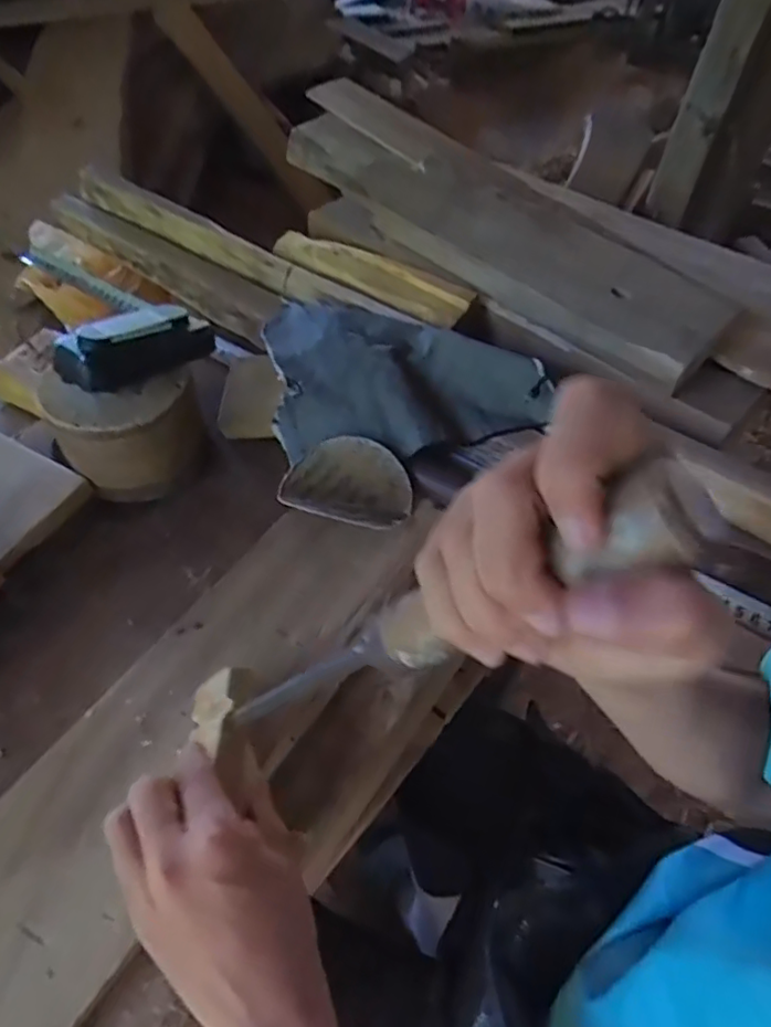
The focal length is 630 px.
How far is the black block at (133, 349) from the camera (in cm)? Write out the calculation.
Opposite edges: (55, 371), (208, 324)
Real span ≈ 11.0 cm
Span in the image = √((208 - 55)² + (371 - 324)²) = 160 px
Depth = focal length · real span / span in the image = 630 · 11.0 / 160 = 43.3 cm
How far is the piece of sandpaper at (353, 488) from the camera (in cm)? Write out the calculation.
Opposite edges: (284, 475), (412, 510)
Real span ≈ 9.3 cm
Span in the image = √((412 - 284)² + (510 - 475)²) = 133 px
Depth = focal length · real span / span in the image = 630 · 9.3 / 133 = 44.1 cm
